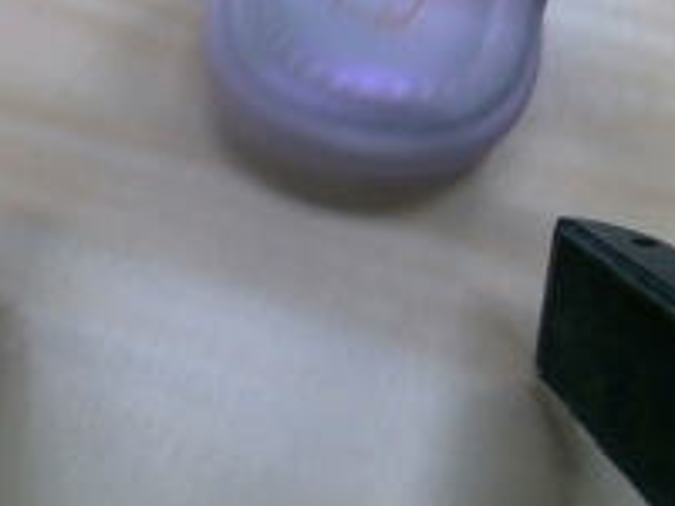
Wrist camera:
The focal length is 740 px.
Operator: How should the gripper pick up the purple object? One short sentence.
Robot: Move so the whole object is in view, then grip it gently by its opposite sides.
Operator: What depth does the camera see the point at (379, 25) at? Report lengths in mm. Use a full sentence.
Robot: The distance from the camera to the point at (379, 25) comes out to 116 millimetres.
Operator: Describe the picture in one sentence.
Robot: A blurry close-up shows a rounded purple object lying on a pale, wood-like surface, with a black gripper part at the lower right.
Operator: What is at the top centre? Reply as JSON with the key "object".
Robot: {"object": "rounded, shiny purple item, only partly in view"}
